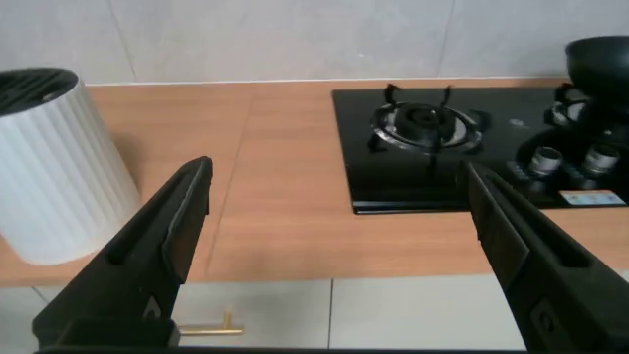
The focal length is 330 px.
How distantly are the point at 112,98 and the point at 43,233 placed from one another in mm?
536

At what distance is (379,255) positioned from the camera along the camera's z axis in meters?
0.44

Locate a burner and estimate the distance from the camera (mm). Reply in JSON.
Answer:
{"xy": [424, 123], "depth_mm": 662}

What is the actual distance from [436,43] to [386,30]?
5.64 inches

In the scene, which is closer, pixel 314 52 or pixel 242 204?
pixel 242 204

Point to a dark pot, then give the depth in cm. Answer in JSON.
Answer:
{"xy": [602, 58], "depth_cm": 61.7}

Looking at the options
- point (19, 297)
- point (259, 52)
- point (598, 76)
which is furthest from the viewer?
point (259, 52)

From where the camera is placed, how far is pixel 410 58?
2.877 ft

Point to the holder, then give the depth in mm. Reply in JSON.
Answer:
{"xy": [55, 168], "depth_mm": 350}

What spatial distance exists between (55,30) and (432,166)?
3.029ft

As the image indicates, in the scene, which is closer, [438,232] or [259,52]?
[438,232]

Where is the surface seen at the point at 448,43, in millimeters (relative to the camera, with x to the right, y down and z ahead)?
(353, -355, 858)

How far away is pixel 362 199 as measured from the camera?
0.52 metres

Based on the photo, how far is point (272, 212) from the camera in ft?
1.61

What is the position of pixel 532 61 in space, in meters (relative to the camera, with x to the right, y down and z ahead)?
(0.616, -0.328, 0.914)

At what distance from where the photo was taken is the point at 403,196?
1.730ft

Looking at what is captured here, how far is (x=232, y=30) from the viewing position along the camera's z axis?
0.80 metres

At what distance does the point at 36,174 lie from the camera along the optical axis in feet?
1.11

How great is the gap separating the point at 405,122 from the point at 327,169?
0.669 feet

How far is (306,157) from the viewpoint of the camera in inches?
23.92
